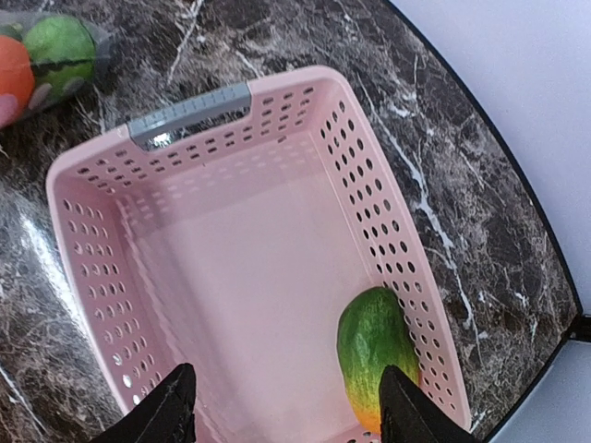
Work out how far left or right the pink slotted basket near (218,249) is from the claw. The lateral shift required before the jaws line up with the pink slotted basket near (218,249) is 2 in left.
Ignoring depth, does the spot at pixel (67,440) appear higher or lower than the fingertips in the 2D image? In the 2D image, the spot at pixel (67,440) appears lower than the fingertips.
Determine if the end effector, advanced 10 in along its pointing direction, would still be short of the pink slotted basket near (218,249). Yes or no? no
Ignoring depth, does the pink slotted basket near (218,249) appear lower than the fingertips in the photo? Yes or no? No.
